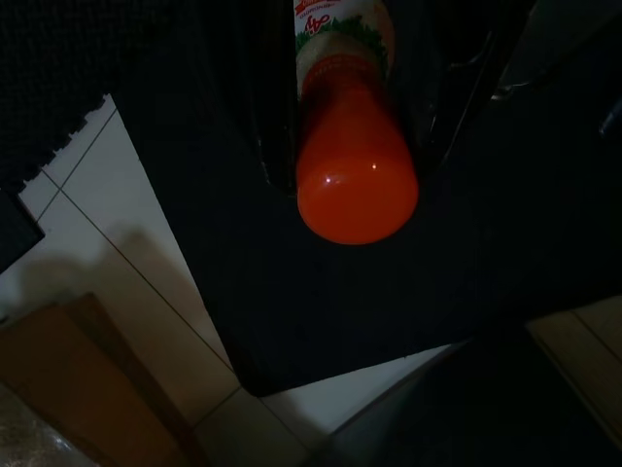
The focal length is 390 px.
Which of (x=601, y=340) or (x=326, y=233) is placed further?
(x=601, y=340)

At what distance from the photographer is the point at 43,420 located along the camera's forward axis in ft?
1.747

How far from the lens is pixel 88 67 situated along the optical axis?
2.257 ft

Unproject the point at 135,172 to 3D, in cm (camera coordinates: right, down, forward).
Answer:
(-34.5, -13.0, 76.0)

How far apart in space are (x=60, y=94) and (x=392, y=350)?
2.513ft

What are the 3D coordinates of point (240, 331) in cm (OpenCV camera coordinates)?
(-14.1, 18.7, 77.8)

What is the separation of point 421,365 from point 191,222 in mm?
509

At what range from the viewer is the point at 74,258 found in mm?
833

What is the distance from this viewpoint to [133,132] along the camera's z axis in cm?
74.4

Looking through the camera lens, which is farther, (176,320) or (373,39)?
(176,320)

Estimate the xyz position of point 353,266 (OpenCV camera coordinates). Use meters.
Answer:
(0.076, 0.049, 0.694)

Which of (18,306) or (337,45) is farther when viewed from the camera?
(18,306)

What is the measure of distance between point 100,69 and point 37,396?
0.555 m

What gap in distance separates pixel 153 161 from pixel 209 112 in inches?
6.00

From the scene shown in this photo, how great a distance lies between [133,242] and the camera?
794 mm

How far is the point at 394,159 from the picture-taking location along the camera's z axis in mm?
72

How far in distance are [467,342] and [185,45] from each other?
2.332ft

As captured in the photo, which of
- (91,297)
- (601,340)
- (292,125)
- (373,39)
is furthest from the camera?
(91,297)

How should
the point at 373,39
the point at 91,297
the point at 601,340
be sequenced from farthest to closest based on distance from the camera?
the point at 91,297 → the point at 601,340 → the point at 373,39

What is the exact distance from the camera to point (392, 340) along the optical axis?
0.703 metres

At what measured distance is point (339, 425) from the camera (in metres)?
0.765

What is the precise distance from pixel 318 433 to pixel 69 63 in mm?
834

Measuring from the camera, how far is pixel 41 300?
0.872m
